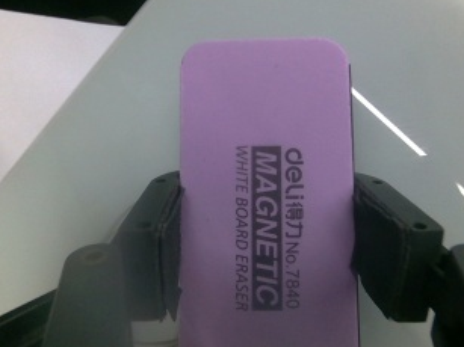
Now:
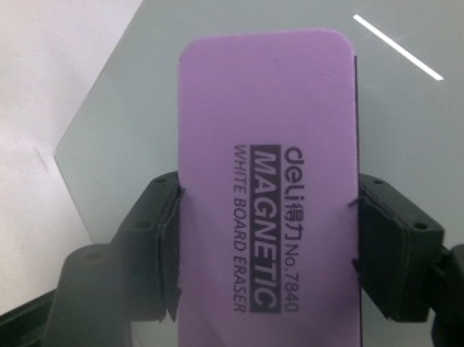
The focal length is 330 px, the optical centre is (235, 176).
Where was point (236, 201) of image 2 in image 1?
moved
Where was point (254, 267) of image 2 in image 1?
moved
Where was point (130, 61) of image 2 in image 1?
[39, 171]
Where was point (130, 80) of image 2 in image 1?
[38, 191]
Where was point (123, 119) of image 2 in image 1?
[28, 228]
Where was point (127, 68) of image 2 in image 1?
[35, 178]
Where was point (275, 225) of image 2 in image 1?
moved
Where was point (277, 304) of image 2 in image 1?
moved
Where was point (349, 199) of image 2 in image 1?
moved
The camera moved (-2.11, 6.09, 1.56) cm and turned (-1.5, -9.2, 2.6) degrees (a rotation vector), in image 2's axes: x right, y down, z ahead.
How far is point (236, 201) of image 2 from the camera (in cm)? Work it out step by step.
In image 1: it moved, so can't triangulate
Depth ≈ 8.0 cm
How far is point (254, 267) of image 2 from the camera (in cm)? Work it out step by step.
In image 1: it moved, so can't triangulate
Depth ≈ 7.9 cm
